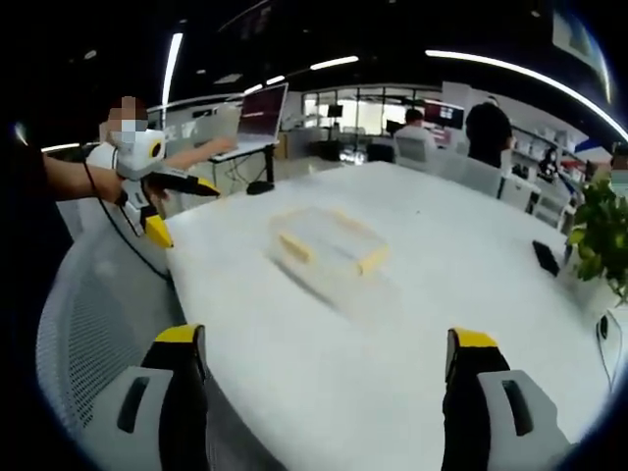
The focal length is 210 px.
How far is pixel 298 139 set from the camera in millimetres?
4725

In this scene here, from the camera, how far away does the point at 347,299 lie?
0.284 meters

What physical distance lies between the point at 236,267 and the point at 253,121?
0.725 metres

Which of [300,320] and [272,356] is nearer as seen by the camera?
[272,356]

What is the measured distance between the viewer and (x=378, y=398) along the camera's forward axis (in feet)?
0.529

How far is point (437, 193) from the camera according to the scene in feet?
2.306

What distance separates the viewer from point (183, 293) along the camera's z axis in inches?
10.85

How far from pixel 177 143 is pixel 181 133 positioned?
296 millimetres

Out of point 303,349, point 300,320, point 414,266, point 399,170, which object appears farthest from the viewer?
point 399,170

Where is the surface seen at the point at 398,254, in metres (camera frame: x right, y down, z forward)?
(0.144, 0.029, 0.373)

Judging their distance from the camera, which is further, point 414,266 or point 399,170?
point 399,170

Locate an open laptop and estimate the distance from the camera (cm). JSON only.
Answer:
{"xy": [250, 122], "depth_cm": 78.2}

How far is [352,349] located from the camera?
0.216 metres

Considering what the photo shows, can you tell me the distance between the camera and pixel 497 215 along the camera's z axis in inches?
22.40

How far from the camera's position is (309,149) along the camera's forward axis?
4906mm

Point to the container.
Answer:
(329, 247)

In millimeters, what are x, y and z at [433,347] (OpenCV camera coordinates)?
(138, 135, 206)

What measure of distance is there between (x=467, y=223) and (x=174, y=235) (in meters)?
0.799

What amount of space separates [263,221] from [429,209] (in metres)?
0.473
